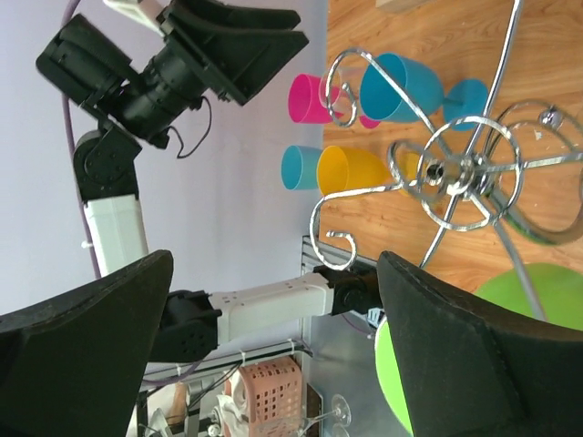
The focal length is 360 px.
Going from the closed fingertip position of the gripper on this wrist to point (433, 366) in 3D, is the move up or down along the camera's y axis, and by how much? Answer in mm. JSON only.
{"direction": "down", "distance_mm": 21}

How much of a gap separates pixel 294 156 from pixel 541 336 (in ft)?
1.99

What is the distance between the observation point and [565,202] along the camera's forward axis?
41.2cm

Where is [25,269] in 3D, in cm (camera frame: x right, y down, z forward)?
(-49.8, 10.2, 66.4)

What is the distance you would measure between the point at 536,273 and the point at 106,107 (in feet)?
1.33

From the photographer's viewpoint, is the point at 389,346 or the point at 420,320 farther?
the point at 389,346

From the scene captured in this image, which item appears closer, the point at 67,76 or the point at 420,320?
the point at 420,320

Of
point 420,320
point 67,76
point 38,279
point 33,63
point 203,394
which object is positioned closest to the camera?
point 420,320

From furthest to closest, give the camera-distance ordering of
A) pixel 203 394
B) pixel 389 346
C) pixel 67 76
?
pixel 203 394, pixel 67 76, pixel 389 346

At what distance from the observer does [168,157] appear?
0.76m

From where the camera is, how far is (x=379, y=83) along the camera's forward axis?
47.5 cm

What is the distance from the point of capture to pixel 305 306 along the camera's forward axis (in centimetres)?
55.5

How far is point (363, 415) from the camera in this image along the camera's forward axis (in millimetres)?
745

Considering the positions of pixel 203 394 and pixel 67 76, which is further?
pixel 203 394

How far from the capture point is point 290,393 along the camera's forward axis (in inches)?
37.09

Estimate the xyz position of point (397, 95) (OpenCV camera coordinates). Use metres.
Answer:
(0.147, -0.164, 0.477)

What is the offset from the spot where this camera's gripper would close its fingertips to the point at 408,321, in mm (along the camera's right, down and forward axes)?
(45, 15, -35)

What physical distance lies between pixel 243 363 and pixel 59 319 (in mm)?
873

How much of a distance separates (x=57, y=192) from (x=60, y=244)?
10.1 cm

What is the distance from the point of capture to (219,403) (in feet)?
3.35

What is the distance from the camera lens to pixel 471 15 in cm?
50.7

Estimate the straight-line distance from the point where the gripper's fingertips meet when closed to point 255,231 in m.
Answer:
0.73

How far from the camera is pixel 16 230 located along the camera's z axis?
64.9cm

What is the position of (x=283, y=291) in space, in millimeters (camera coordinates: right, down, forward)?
(-8, 116, 542)

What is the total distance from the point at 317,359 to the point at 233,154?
0.55 metres

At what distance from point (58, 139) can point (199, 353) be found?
0.49 metres

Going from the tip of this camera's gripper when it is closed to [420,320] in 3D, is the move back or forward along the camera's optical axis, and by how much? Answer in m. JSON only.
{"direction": "back", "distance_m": 0.045}
